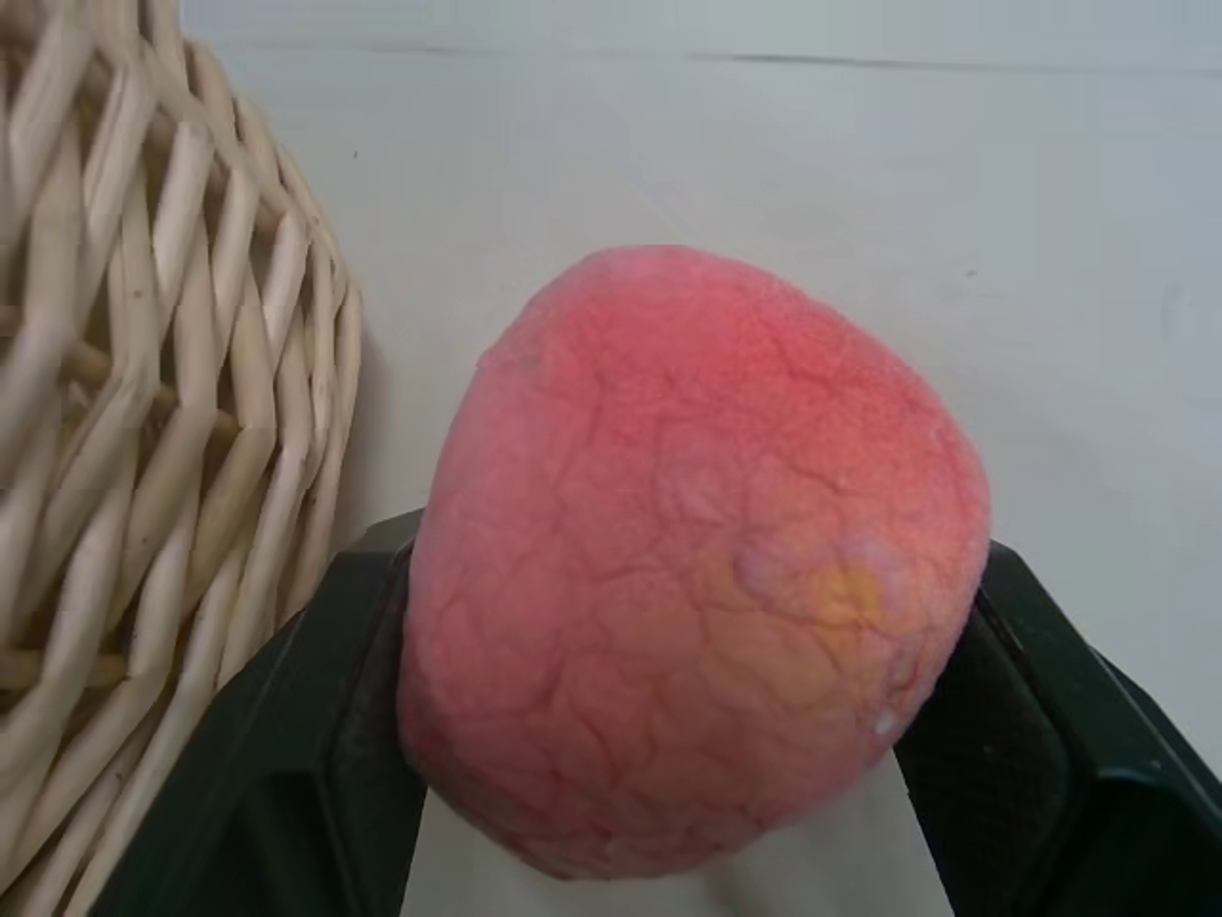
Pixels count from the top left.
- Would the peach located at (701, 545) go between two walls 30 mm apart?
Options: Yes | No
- No
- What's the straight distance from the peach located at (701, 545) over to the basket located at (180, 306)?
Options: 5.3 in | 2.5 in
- 2.5 in
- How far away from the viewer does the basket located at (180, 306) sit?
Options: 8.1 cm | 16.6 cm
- 8.1 cm
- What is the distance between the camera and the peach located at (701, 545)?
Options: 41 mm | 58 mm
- 58 mm
